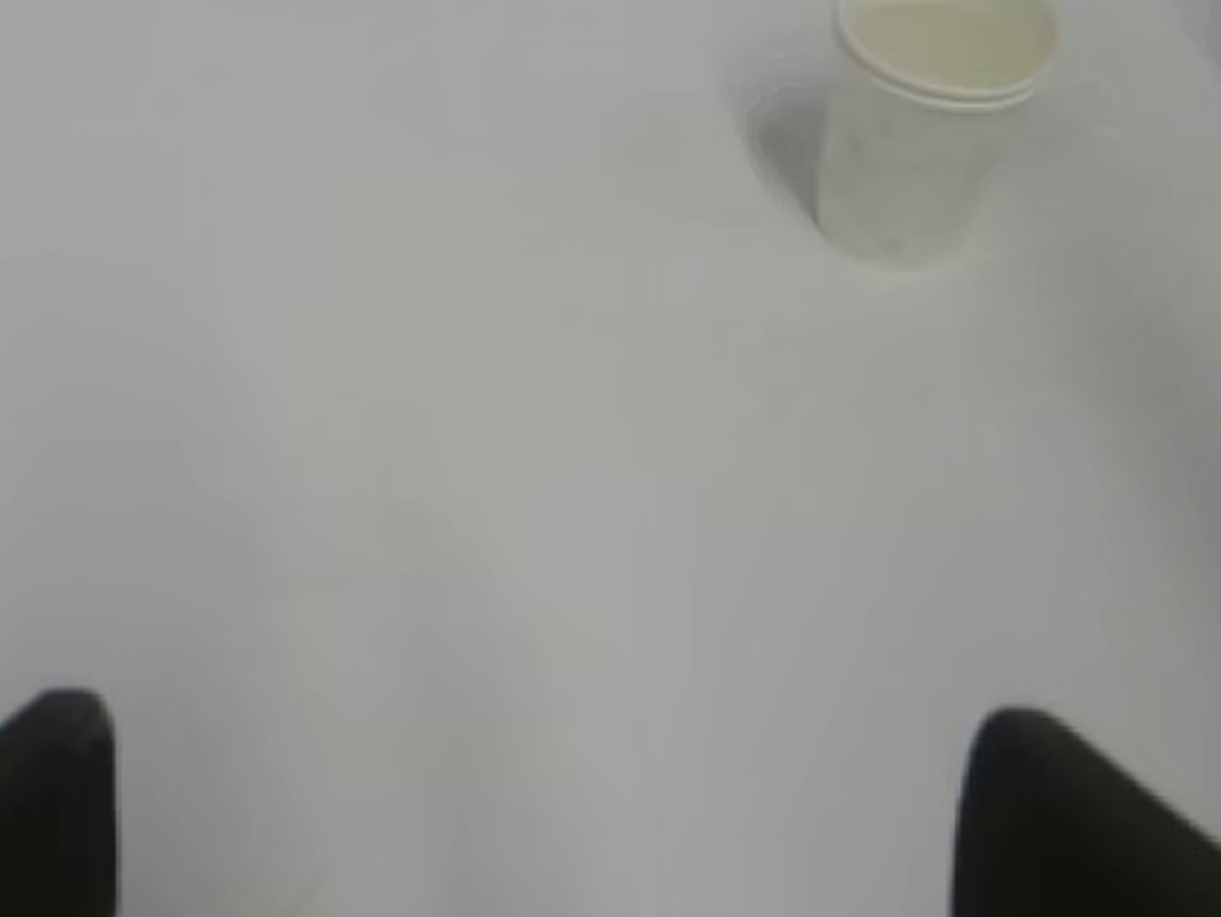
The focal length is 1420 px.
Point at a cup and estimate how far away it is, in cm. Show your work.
Position in the image: (944, 33)
Edges: (830, 97), (1017, 118)
Apparent size = sqrt((1017 - 830)^2 + (118 - 97)^2) = 188 px
Physical size: about 5.7 cm
Distance from the camera = focal length * physical size / apparent size = 1420 * 5.7 / 188 = 43.1 cm
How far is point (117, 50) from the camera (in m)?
0.569
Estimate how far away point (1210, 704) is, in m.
0.383
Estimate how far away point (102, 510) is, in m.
0.420
